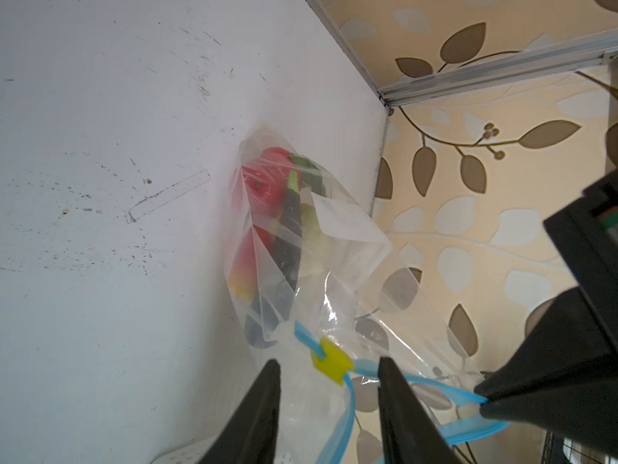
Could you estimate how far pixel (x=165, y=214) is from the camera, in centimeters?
About 27.6 centimeters
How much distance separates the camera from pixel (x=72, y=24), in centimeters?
About 21.5 centimeters
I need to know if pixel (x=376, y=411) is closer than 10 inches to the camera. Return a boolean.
False
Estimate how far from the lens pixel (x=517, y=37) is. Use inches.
About 16.8 inches
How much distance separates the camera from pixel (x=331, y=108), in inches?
About 17.8 inches
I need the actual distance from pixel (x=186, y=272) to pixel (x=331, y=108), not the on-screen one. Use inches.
About 13.3 inches
